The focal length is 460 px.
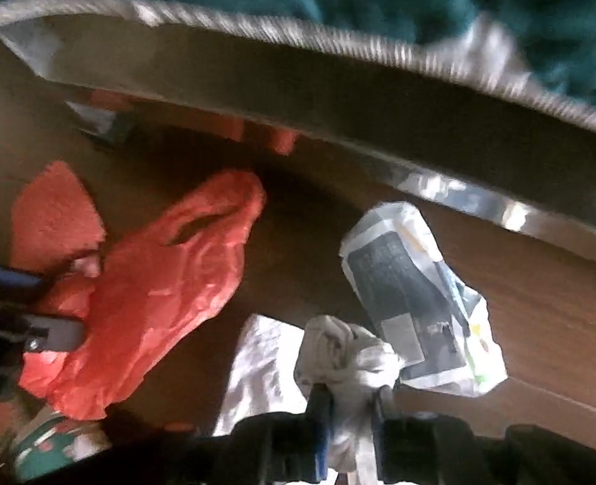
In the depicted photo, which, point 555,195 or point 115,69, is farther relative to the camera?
point 115,69

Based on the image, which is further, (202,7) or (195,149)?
(195,149)

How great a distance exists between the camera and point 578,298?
0.874ft

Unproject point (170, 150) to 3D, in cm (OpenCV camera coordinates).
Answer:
(-10.5, -7.6, 37.0)

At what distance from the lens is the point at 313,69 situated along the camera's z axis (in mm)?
224

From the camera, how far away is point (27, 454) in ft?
0.837

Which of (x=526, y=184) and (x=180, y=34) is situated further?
(x=180, y=34)

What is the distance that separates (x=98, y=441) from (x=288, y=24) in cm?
29.3

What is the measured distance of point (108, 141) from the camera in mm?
378

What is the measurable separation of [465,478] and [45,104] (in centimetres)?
50.9

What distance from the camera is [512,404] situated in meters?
0.260

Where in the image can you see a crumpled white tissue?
(344, 355)

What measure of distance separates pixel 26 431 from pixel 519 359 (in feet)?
1.120

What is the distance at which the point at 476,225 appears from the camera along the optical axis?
294 millimetres

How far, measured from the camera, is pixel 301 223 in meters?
0.324

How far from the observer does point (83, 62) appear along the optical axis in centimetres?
27.4

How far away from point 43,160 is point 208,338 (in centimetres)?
25.6

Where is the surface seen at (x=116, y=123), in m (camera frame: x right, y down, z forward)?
(-0.156, -0.103, 0.367)
